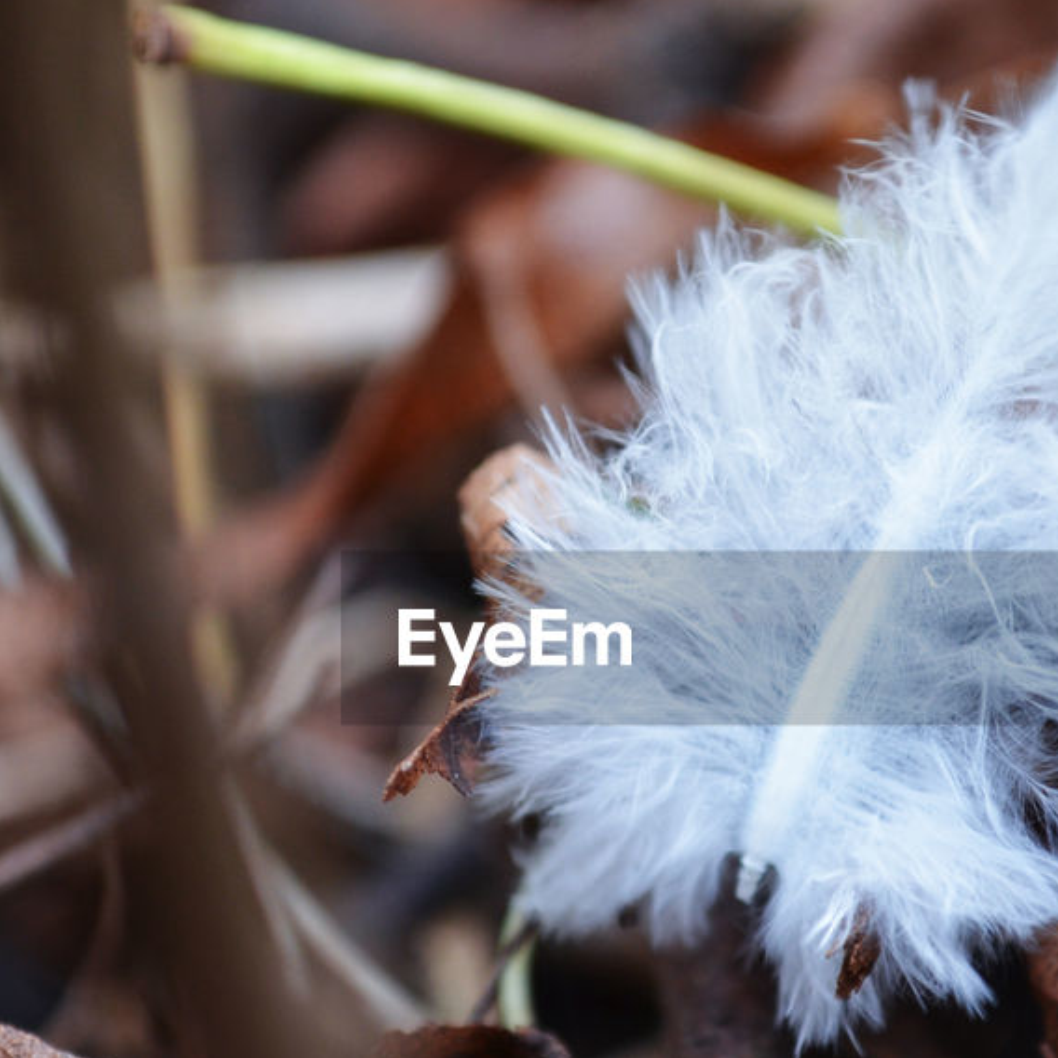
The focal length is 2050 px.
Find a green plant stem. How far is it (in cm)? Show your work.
Location: (475, 108)
Opposite edges: (136, 23), (837, 209)
Size in pixels = √((837 - 136)² + (209 - 23)²) = 725 px
Real size ≈ 3.2 cm
Distance = focal length · real size / size in pixels = 2050 · 3.2 / 725 = 9.0 cm
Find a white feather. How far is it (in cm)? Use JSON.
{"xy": [900, 444], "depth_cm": 8.0}
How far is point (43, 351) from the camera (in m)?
0.057
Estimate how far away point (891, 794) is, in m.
0.077
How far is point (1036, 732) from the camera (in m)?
0.078
